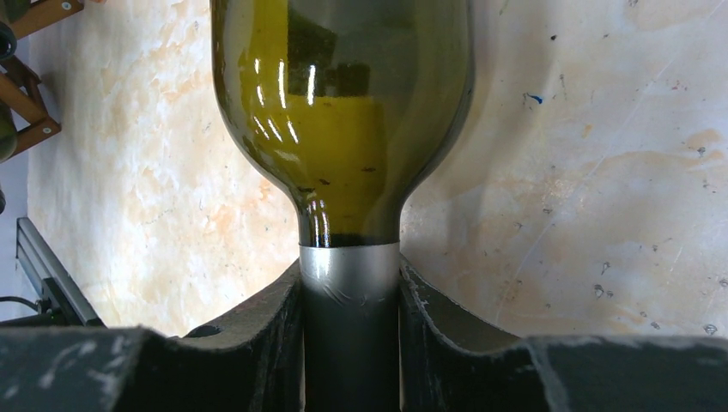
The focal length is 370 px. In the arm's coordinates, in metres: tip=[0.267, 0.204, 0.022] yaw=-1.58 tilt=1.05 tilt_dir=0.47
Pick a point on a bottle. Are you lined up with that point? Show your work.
Bottle: pixel (342, 73)
Where the gripper would land if lowered vertically: (373, 256)
Error right in the picture ~ 0.036 m, after correcting for the viewing angle (in raw pixels, the point is left of the landing spot)
Error up in the picture ~ 0.053 m
Picture right, in the arm's axes = (cos(yaw), sin(yaw)) = (cos(-1.58), sin(-1.58)) = (-0.009, -1.000)
Picture up, in the arm's axes = (-sin(yaw), cos(yaw)) = (1.000, -0.009)
Move = error right * picture right + error up * picture up = 0.036 * (-0.009, -1.000) + 0.053 * (1.000, -0.009) = (0.053, -0.036) m
Target = tip + move = (0.267, 0.204) + (0.053, -0.036) = (0.320, 0.168) m
Distance to move = sqrt(0.053**2 + (-0.036)**2) = 0.064 m
Lined up (within 0.02 m)? 0.064 >= 0.02, so no
